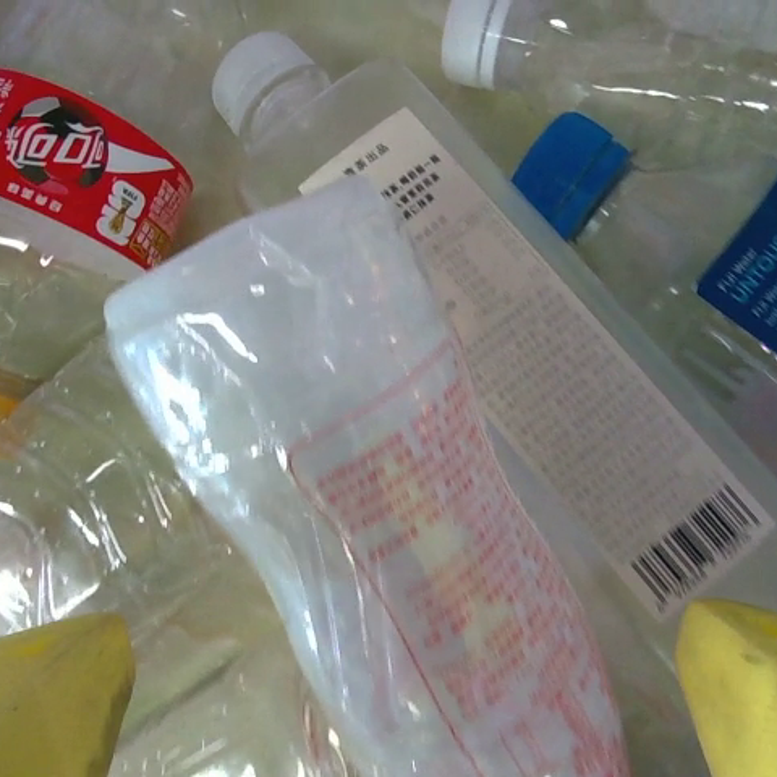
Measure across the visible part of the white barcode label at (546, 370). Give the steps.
Real size: about 12.5 cm
Opposite edges: (355, 143), (720, 577)
Apparent size = sqrt((720 - 355)^2 + (577 - 143)^2) = 567 px
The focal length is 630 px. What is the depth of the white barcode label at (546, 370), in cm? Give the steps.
Depth = focal length * real size / apparent size = 630 * 12.5 / 567 = 13.9 cm
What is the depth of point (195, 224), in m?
0.207
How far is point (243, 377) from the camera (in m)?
0.093
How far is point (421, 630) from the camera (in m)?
0.097
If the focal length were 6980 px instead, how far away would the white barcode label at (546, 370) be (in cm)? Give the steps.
Depth = focal length * real size / apparent size = 6980 * 12.5 / 567 = 153.9 cm
